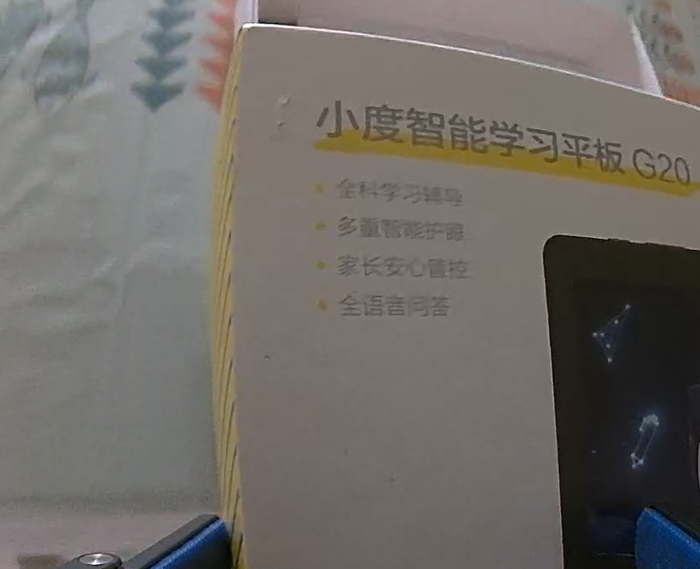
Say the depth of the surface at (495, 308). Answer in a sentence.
Judging by eye, the surface at (495, 308) is 13.4cm from the camera.

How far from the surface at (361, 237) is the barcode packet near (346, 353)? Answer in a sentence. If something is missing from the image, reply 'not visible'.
not visible

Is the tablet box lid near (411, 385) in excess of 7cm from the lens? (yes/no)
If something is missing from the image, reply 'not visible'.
yes

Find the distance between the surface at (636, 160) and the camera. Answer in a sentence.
The distance between the lens and the surface at (636, 160) is 15.4cm.

